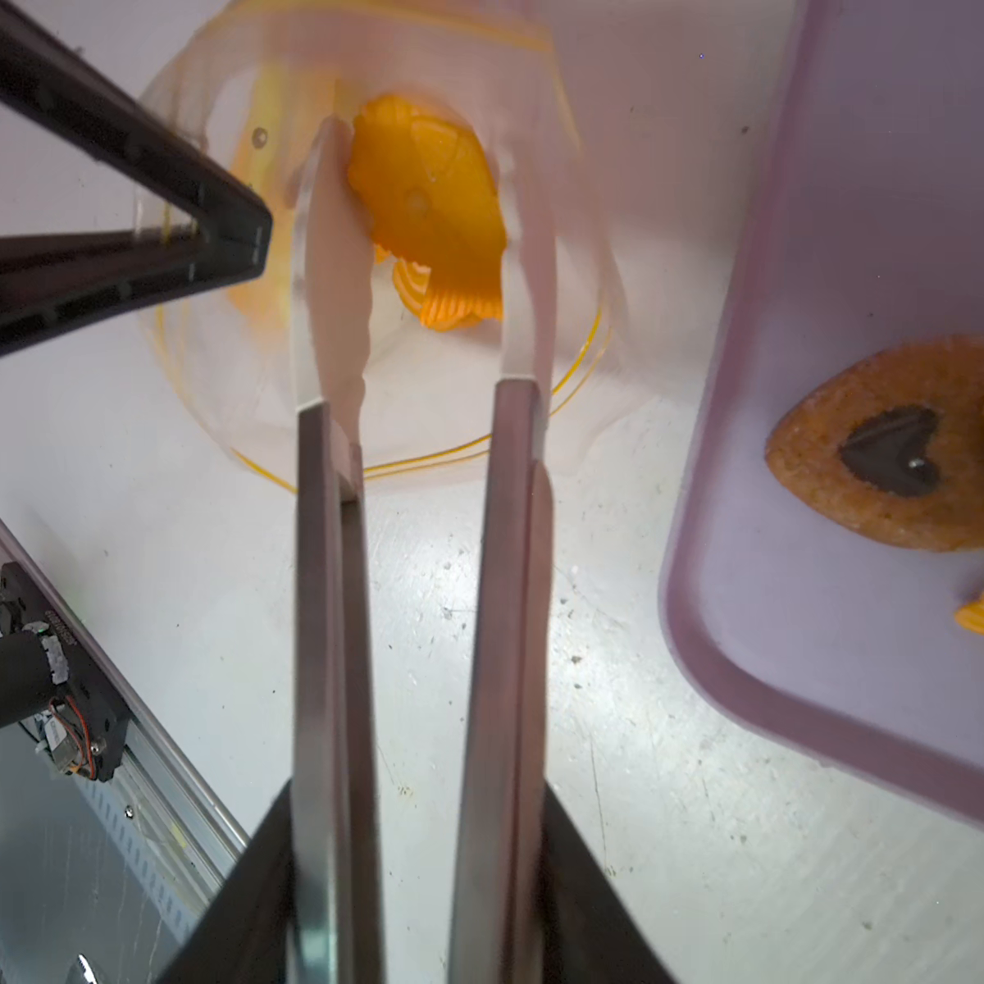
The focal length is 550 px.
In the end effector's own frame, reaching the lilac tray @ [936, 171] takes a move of 131mm to the right, 93mm up and 100mm forward.
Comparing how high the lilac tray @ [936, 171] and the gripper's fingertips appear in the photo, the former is higher.
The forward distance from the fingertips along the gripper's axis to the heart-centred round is 73mm.
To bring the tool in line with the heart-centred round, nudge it right.
